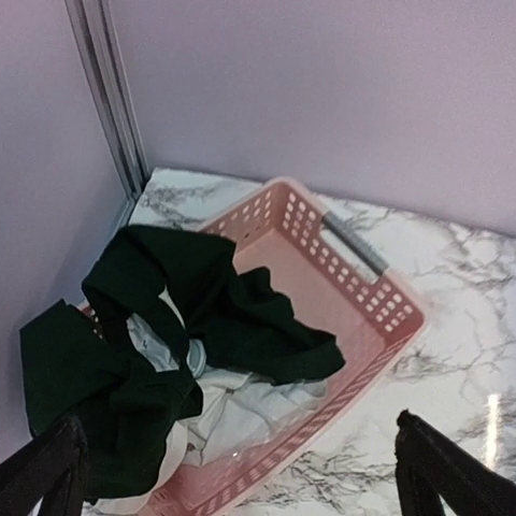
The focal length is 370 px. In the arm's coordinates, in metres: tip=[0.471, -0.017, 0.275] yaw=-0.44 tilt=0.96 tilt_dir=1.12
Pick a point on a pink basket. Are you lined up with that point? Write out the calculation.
Pink basket: pixel (276, 225)
Where the gripper would land if it went straight down: (236, 444)
Offset right in the picture ≈ 0.045 m
Offset up in the picture ≈ 0.237 m
Picture right, in the arm's axes = (cos(yaw), sin(yaw)) = (cos(-0.44), sin(-0.44)) = (0.905, -0.426)
Picture up, in the arm's axes = (-sin(yaw), cos(yaw)) = (0.426, 0.905)
Move = offset right × picture right + offset up × picture up = 0.045 × (0.905, -0.426) + 0.237 × (0.426, 0.905) = (0.142, 0.195) m
New position = tip + move = (0.471, -0.017) + (0.142, 0.195) = (0.613, 0.178) m
Distance to move = √(0.142² + 0.195²) = 0.241 m
Lined up (within 0.02 m)? 0.241 ≥ 0.02, so no
